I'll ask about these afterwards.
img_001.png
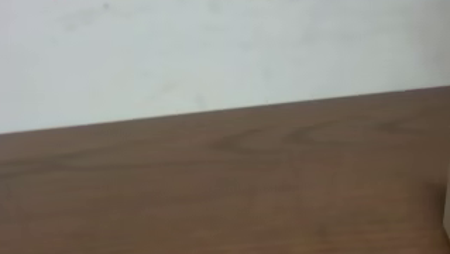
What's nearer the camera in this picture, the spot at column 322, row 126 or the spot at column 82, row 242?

the spot at column 82, row 242

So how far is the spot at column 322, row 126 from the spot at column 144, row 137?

21.7 cm

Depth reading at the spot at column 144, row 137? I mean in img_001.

59.1 cm

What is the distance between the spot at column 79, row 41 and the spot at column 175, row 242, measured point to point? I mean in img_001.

31.4 cm

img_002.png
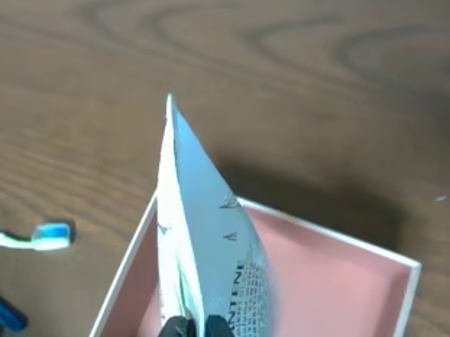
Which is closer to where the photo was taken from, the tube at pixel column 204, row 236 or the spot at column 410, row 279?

the tube at pixel column 204, row 236

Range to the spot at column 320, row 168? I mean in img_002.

43.8 cm

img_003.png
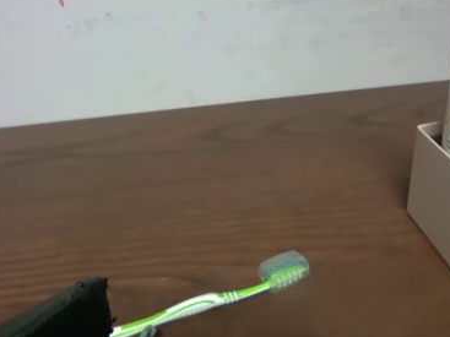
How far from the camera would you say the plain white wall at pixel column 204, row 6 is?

55.0 cm

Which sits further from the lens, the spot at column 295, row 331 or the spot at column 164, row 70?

the spot at column 164, row 70

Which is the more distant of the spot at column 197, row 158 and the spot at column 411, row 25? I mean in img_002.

the spot at column 411, row 25

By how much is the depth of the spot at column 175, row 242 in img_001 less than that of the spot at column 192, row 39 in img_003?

17.7 cm

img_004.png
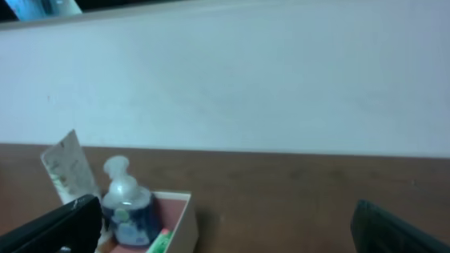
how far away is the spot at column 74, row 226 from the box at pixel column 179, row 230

30.1 cm

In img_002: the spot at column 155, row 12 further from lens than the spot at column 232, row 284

yes

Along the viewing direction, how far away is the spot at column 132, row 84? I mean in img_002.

49.8 cm

